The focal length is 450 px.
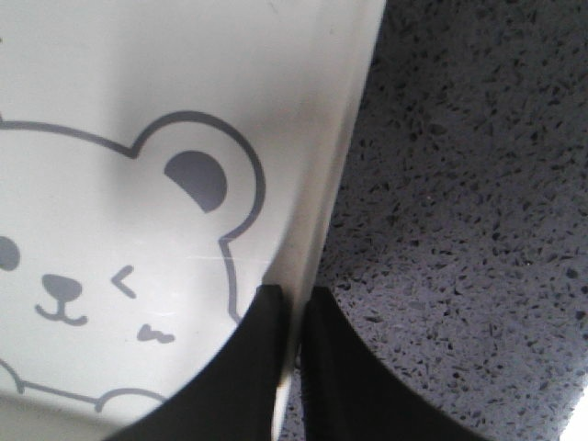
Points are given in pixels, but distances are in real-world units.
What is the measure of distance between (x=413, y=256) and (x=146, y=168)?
0.081 m

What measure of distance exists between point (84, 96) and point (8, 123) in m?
0.024

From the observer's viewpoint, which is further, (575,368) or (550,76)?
(575,368)

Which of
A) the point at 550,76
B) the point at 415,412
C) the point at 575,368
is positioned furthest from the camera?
the point at 575,368

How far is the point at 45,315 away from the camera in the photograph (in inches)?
5.51

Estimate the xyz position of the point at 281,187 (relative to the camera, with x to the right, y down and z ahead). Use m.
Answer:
(-0.004, -0.005, 0.123)

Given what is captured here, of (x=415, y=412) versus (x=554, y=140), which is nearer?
(x=415, y=412)

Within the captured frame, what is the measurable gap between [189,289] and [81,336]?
39 mm

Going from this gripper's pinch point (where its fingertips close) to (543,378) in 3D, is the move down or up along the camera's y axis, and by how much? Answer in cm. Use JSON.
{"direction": "down", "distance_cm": 2.3}

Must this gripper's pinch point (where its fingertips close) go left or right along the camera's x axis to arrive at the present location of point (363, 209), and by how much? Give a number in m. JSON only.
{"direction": "right", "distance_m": 0.020}

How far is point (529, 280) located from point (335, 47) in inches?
3.39

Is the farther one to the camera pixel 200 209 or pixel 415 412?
pixel 200 209

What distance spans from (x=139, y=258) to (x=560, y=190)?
119mm

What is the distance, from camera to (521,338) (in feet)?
0.452

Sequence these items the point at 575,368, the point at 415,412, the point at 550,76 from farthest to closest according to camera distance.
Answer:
1. the point at 575,368
2. the point at 550,76
3. the point at 415,412

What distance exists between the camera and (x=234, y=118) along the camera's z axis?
12.0 cm

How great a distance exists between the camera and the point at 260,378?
74 millimetres

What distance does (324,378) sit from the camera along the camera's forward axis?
7.6 centimetres

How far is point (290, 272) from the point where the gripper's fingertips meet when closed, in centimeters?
1.4

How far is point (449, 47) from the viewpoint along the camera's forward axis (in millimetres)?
118

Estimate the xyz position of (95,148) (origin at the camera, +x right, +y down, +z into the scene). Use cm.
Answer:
(-5.5, -1.6, 12.5)

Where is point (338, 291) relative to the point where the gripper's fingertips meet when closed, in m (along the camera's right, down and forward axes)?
(0.013, -0.003, 0.020)

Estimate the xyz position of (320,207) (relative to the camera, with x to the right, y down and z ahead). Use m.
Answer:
(0.007, 0.000, 0.128)

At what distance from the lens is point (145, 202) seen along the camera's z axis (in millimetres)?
127

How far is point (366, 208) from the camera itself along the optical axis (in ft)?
0.434

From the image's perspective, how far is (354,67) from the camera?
0.120 m
